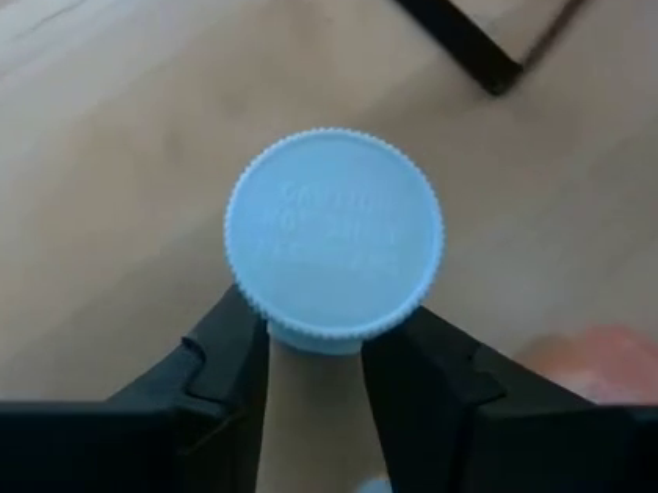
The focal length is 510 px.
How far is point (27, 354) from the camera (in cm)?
11.8
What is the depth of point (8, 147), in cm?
13.2
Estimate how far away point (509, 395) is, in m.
0.060
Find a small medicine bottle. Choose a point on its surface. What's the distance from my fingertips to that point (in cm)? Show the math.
Where the fingertips would meet: pixel (323, 304), depth ~ 11.0 cm
Small medicine bottle: pixel (331, 237), depth ~ 6.7 cm
Forward = object depth - fingertip depth = 6.7 - 11.0 = -4.3 cm
Right of the fingertips ~ -0.3 cm
Down from the fingertips ~ -1.6 cm
Straight-line distance = sqrt(forward**2 + right**2 + down**2) = sqrt((-4.3)**2 + (-0.3)**2 + (-1.6)**2) = 4.6 cm
